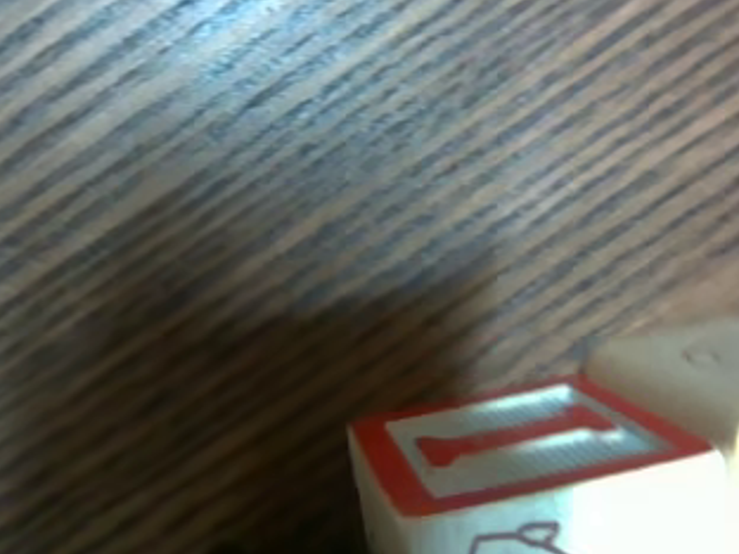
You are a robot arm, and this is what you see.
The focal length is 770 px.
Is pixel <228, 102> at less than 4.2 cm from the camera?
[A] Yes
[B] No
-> [B] No
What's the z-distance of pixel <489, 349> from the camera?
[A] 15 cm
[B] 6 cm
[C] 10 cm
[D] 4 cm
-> [C] 10 cm
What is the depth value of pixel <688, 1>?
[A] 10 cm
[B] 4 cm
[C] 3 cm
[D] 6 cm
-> [A] 10 cm
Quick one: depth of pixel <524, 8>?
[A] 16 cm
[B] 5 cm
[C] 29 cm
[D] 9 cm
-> [D] 9 cm
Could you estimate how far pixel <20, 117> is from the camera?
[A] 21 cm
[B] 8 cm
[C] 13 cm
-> [B] 8 cm
